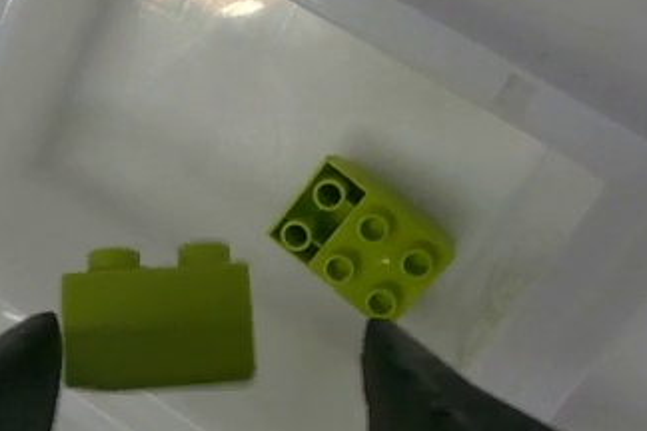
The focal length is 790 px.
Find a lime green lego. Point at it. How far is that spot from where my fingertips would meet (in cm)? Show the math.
Where the fingertips would meet: at (208, 334), depth ≈ 14.9 cm
Lime green lego: at (348, 226), depth ≈ 23.0 cm
Ahead = object depth − fingertip depth = 23.0 − 14.9 = 8.1 cm
Right of the fingertips ≈ 3.8 cm
Down from the fingertips ≈ -2.2 cm
Distance = √(ahead² + right² + down²) = √(8.1² + 3.8² + (-2.2)²) = 9.2 cm
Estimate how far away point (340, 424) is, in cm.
27.0
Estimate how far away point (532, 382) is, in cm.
16.9
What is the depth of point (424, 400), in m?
0.101
